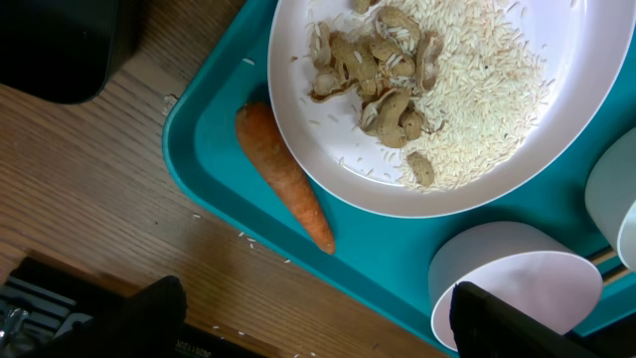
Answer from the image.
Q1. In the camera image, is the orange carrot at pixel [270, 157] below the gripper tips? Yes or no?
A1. No.

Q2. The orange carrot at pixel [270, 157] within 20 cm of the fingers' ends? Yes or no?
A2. Yes.

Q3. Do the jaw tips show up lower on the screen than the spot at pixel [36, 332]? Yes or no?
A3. No.

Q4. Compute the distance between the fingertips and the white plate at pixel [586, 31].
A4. 20.0 cm, roughly.

